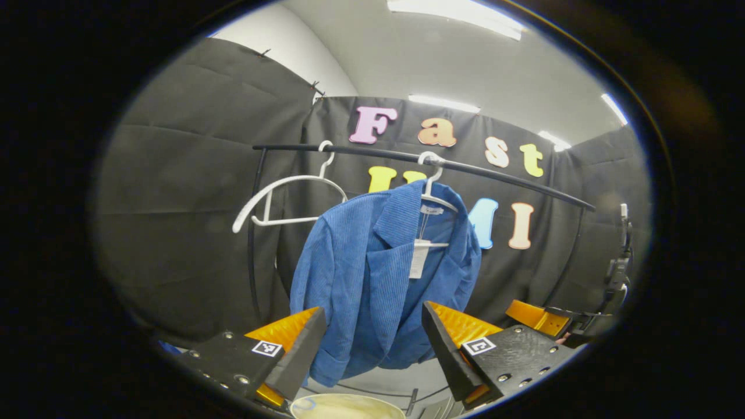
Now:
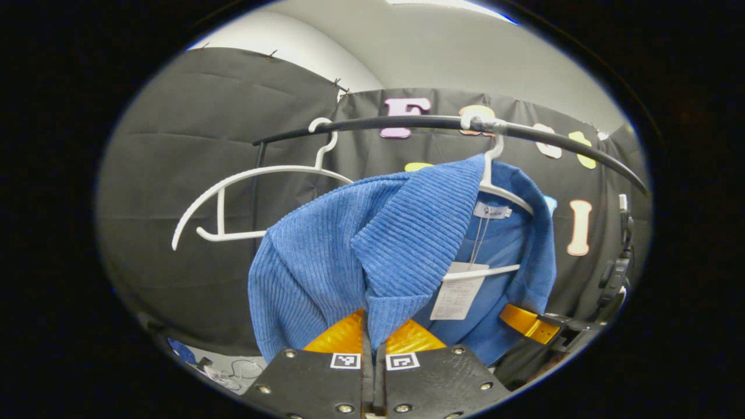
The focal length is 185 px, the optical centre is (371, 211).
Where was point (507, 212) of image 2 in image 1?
[441, 211]
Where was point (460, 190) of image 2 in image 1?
[414, 199]
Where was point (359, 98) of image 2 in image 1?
[333, 102]
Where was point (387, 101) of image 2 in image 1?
[359, 108]
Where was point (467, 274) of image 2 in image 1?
[419, 245]
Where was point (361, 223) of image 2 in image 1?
[371, 215]
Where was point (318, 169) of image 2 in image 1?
[321, 178]
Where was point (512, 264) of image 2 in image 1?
[445, 242]
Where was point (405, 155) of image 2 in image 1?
[370, 160]
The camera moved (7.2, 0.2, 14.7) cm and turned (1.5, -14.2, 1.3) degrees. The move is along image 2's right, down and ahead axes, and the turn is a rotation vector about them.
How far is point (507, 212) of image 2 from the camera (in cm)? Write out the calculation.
In image 1: (441, 211)
Lens distortion: too large to triangulate
Depth ~ 17.4 cm
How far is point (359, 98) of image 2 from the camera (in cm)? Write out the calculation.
In image 1: (333, 102)
Lens distortion: too large to triangulate
Depth ~ 105.3 cm
